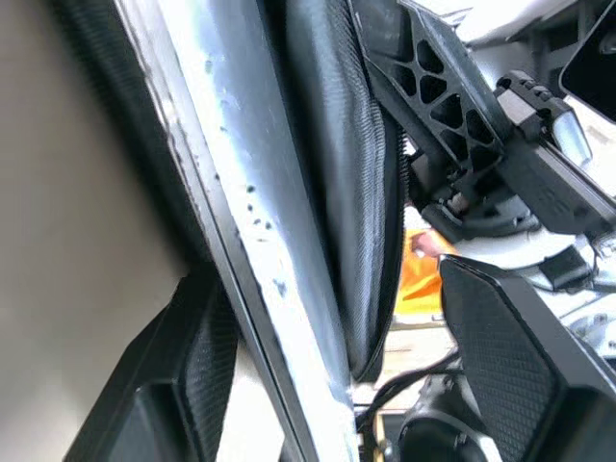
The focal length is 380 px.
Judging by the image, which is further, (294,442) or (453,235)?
(453,235)

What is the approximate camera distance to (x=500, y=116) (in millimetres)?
113

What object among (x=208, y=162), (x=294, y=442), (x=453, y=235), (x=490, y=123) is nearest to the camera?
(x=208, y=162)

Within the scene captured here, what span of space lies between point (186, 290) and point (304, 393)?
3.1cm

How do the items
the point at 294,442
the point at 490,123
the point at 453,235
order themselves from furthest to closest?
the point at 453,235 → the point at 490,123 → the point at 294,442

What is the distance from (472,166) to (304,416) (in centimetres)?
8.9

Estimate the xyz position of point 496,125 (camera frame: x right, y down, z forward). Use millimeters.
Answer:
(56, -31, 112)

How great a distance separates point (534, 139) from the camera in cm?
11.6

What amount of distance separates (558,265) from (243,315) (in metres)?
0.146

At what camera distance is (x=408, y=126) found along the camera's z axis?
11.1cm

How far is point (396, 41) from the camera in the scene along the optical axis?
0.317ft

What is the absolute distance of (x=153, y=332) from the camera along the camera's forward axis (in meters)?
0.065

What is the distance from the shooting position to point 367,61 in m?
0.099

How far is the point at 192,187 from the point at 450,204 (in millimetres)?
112

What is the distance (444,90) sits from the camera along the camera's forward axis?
0.106 metres

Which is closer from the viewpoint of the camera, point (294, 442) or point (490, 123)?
point (294, 442)

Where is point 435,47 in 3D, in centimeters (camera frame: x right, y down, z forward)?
(3.4, -4.8, 9.9)

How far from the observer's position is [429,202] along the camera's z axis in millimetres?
151

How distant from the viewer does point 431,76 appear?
0.341ft

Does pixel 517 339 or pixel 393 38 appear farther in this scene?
pixel 393 38

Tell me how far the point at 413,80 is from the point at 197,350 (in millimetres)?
88

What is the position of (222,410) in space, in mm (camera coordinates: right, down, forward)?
(-17, 36, 76)

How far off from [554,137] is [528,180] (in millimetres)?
18
